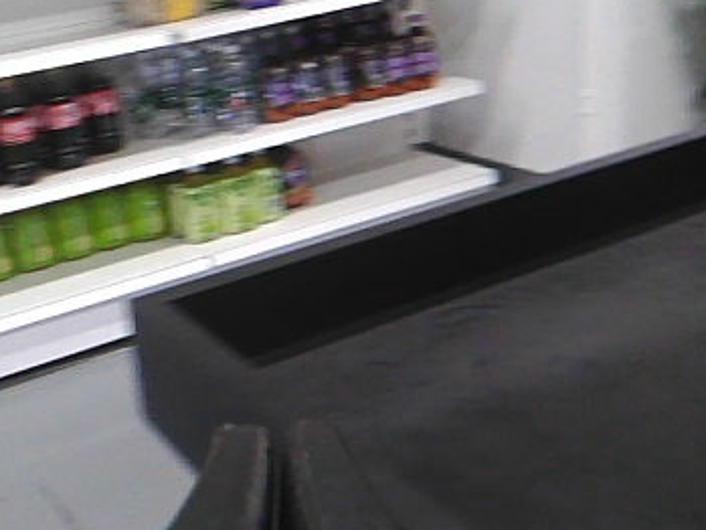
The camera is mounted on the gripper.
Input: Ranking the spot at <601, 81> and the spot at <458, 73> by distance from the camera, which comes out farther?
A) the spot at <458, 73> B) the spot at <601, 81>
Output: A)
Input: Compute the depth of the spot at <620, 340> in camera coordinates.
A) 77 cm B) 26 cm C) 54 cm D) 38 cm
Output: A)
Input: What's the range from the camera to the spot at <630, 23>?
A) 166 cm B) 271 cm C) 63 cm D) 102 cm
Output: B)
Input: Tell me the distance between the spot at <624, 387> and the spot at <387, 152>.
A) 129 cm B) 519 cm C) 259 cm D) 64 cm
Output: C)
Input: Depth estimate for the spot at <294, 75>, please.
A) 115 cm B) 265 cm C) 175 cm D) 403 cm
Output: B)
